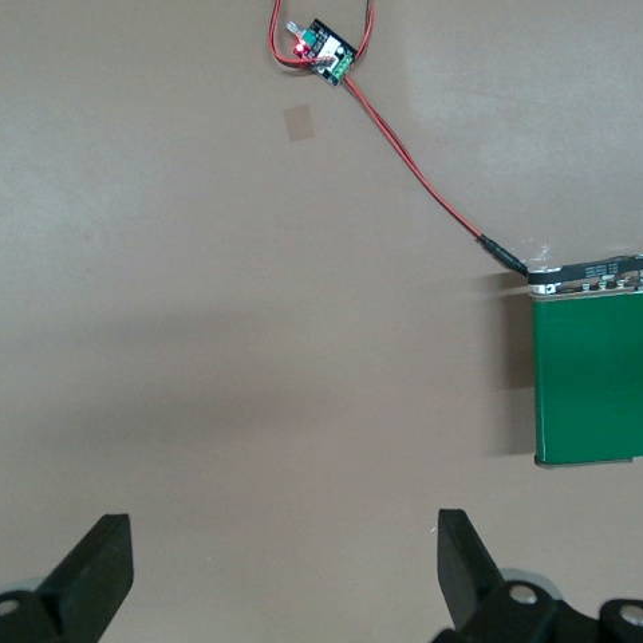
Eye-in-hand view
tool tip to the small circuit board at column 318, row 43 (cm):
42.9
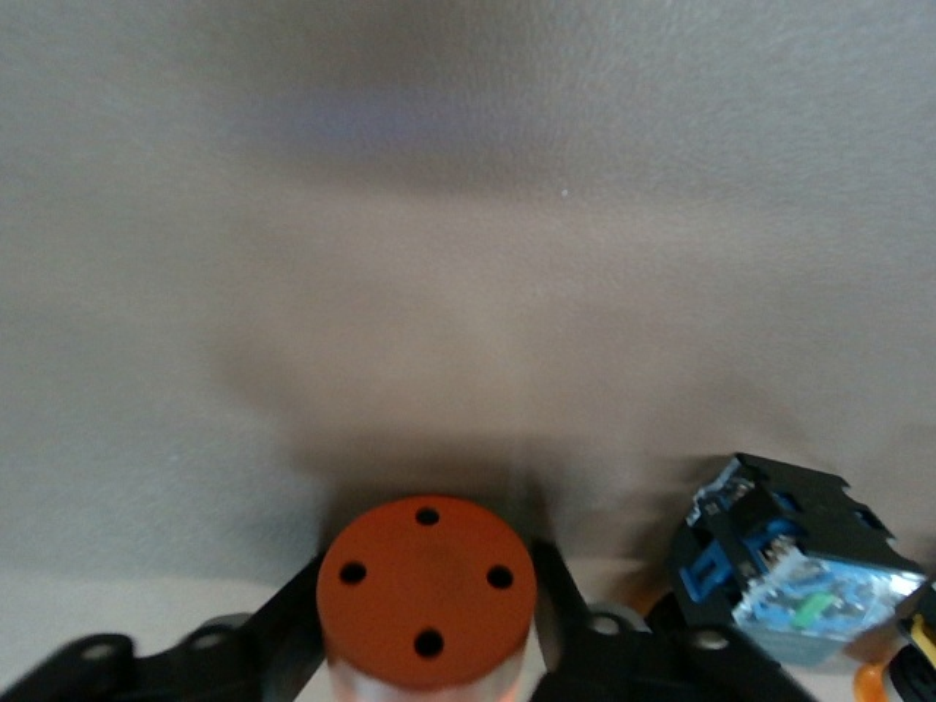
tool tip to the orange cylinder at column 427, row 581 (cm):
4.9
